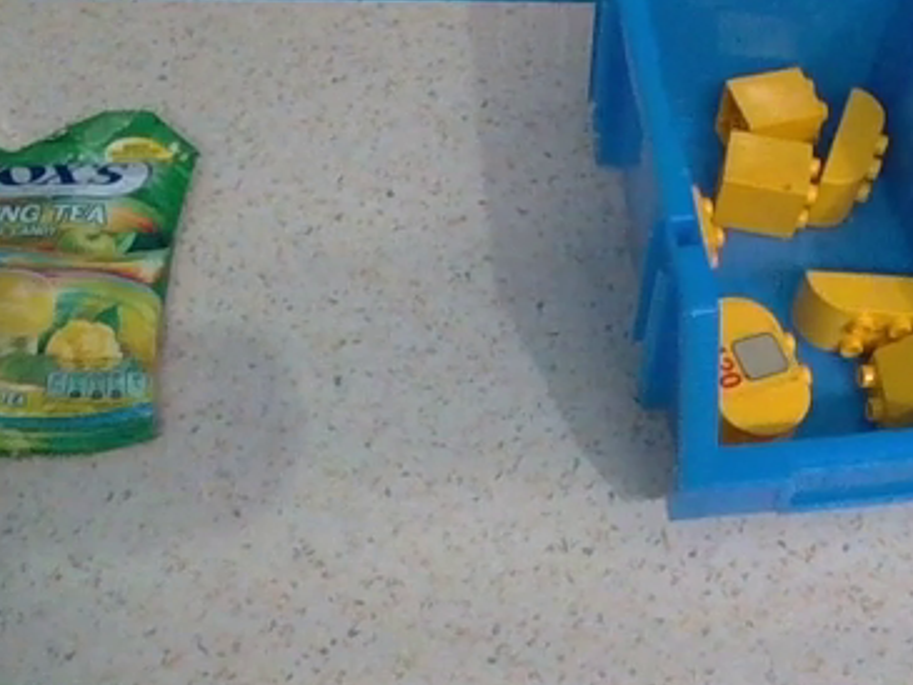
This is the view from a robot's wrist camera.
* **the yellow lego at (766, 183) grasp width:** 1.7 in
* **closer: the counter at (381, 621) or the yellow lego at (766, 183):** the counter
